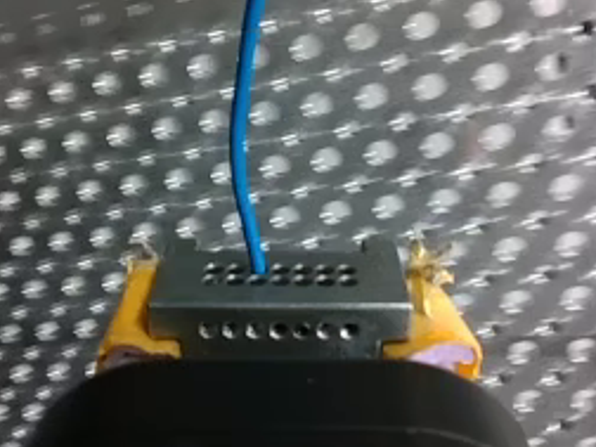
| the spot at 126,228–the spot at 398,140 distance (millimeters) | 117 |
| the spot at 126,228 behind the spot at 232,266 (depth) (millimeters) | 168 |
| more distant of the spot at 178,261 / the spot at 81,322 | spot at 81,322 |
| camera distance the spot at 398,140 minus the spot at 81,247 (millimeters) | -44 |
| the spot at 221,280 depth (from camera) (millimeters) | 119 |
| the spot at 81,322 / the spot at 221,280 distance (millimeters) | 209 |
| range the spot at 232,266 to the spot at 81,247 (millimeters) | 193 |
